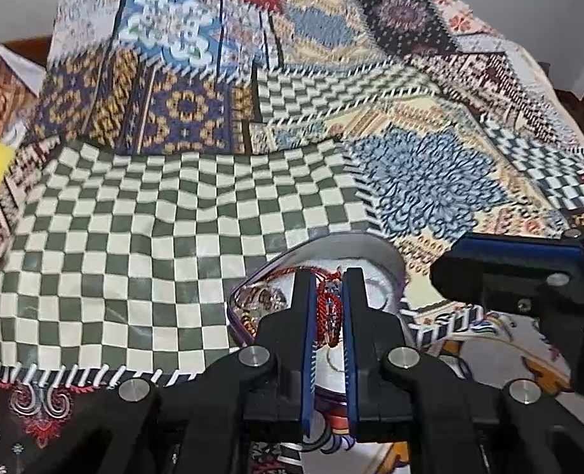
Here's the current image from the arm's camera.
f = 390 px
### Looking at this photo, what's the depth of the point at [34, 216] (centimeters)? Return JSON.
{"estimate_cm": 22.5}

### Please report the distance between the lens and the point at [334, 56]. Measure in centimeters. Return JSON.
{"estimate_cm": 49.9}

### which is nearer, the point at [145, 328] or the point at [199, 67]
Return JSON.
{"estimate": "point at [145, 328]"}

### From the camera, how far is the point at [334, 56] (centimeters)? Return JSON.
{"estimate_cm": 49.8}

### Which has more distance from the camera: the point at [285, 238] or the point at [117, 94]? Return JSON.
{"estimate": "point at [117, 94]"}

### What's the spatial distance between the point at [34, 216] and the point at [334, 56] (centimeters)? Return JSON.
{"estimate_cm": 43.3}

